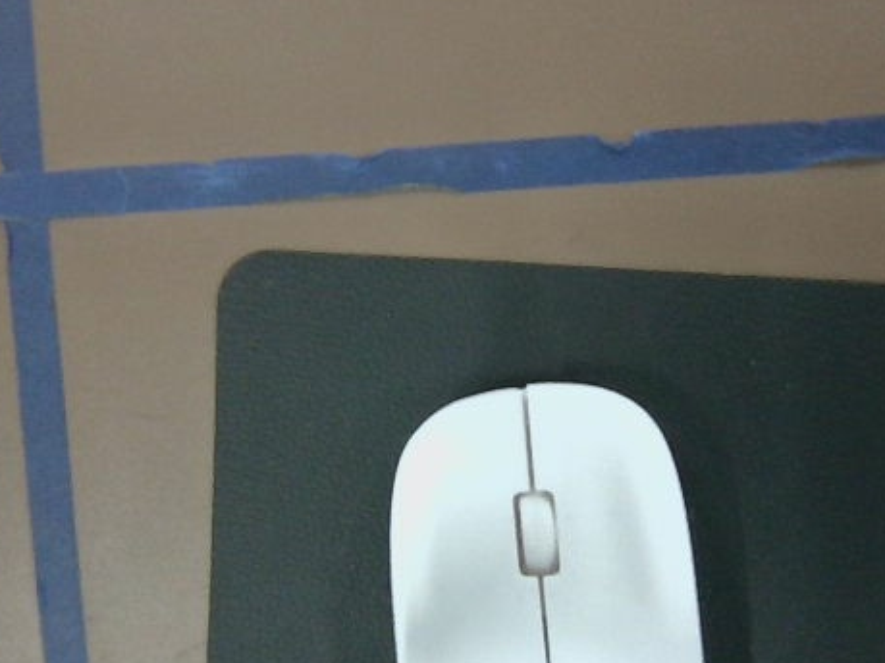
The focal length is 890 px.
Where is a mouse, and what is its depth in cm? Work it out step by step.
Location: (544, 571)
Edge pixels: (396, 651), (700, 629)
Size in pixels = sqrt((700 - 396)^2 + (651 - 629)^2) = 305 px
Physical size ≈ 6.0 cm
Depth = focal length * physical size / size in pixels = 890 * 6.0 / 305 = 17.5 cm
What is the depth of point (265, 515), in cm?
19.2
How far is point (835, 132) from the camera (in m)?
0.180
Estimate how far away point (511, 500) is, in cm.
17.4
